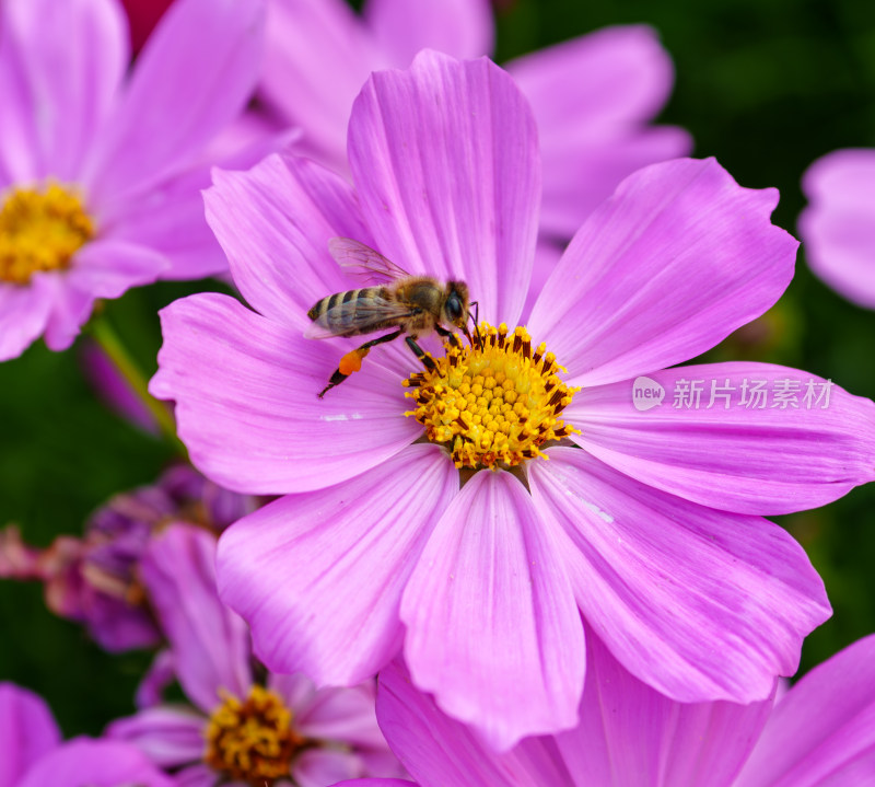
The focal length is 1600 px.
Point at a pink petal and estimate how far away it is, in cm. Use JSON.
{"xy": [680, 581], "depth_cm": 11.9}
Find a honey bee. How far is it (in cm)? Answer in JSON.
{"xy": [385, 308], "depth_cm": 12.7}
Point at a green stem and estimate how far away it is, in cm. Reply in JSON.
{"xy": [135, 378], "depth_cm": 15.0}
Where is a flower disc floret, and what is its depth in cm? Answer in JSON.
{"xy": [491, 400], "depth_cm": 13.1}
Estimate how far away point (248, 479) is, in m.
0.115
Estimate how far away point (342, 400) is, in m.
0.127
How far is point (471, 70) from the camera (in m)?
0.127
